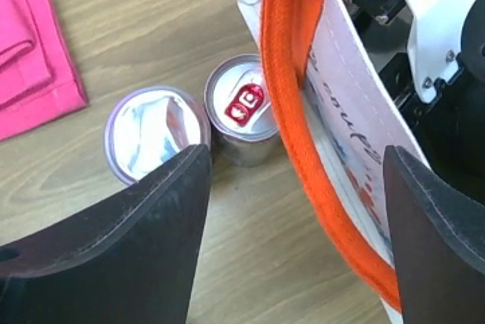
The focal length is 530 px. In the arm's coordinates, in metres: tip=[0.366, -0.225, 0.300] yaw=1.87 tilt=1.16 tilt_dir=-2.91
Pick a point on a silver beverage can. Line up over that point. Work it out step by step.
Silver beverage can: pixel (157, 121)
Where the gripper would land: (257, 213)
Error right in the picture ≈ -0.058 m
Error up in the picture ≈ 0.038 m
Picture right, in the arm's axes = (cos(yaw), sin(yaw)) = (cos(1.87), sin(1.87)) = (-0.295, 0.956)
Picture up, in the arm's axes = (-sin(yaw), cos(yaw)) = (-0.956, -0.295)
Move = error right × picture right + error up × picture up = -0.058 × (-0.295, 0.956) + 0.038 × (-0.956, -0.295) = (-0.019, -0.067) m
Target = tip + move = (0.366, -0.225) + (-0.019, -0.067) = (0.347, -0.292) m
Length of the move = √((-0.019)² + (-0.067)²) = 0.070 m
Lined up before the move (within 0.02 m)? 0.070 ≥ 0.02, so no
